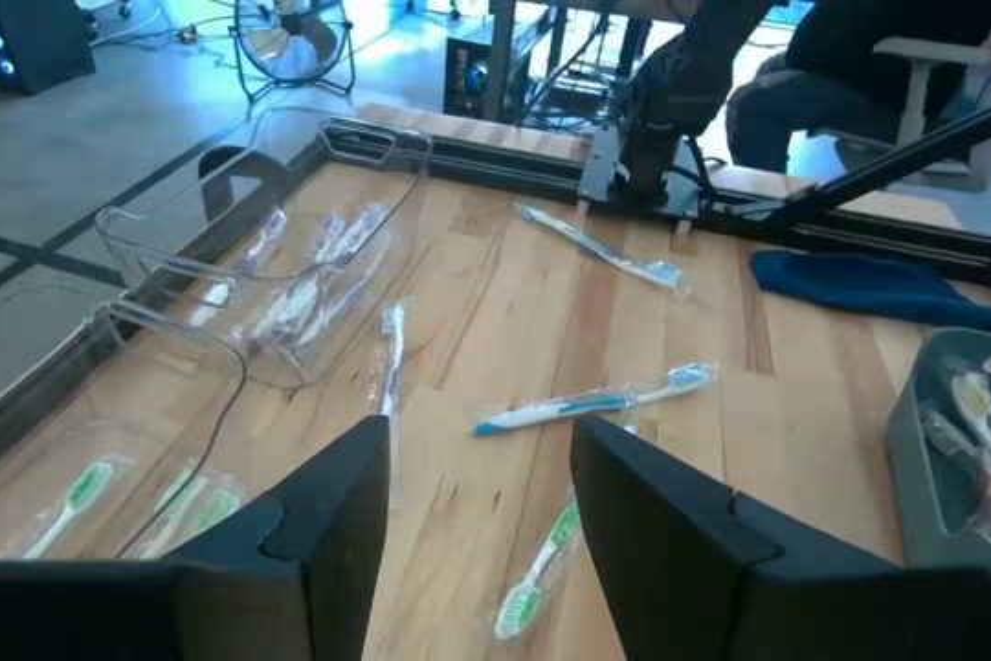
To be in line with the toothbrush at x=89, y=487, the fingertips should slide 22 cm left.
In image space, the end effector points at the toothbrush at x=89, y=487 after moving down.
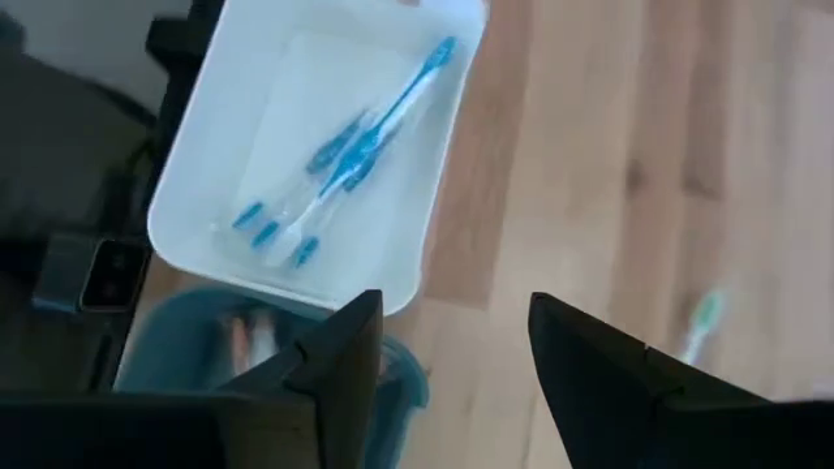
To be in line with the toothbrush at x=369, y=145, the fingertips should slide 4 cm left.
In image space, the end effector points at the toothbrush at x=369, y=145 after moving up.
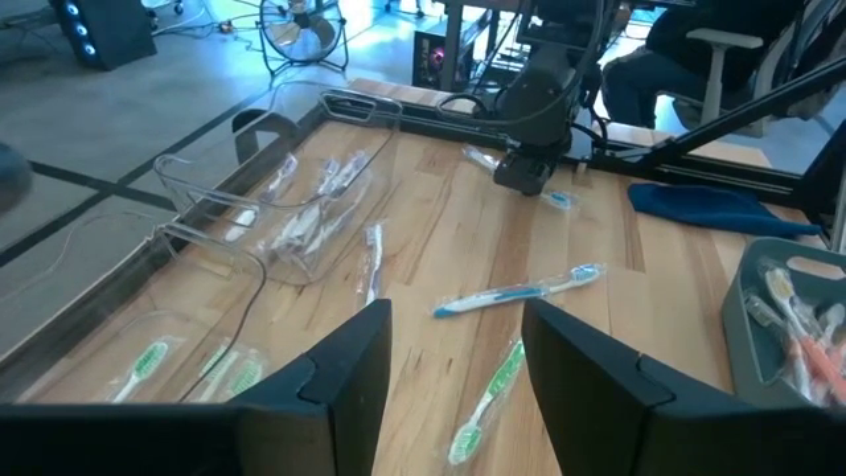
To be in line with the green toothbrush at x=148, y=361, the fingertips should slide 24 cm left.
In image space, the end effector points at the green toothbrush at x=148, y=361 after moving down.
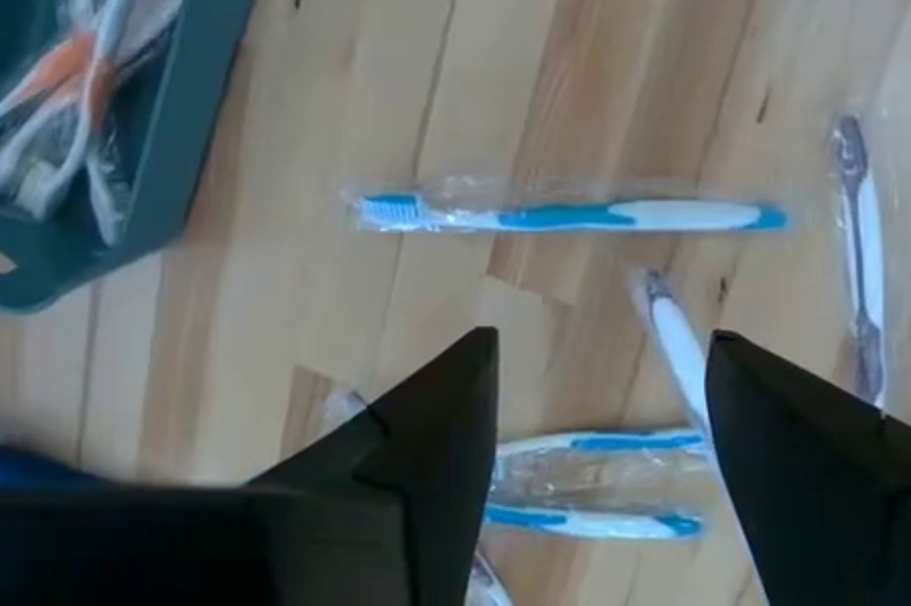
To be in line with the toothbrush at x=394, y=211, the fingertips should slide 8 cm left.
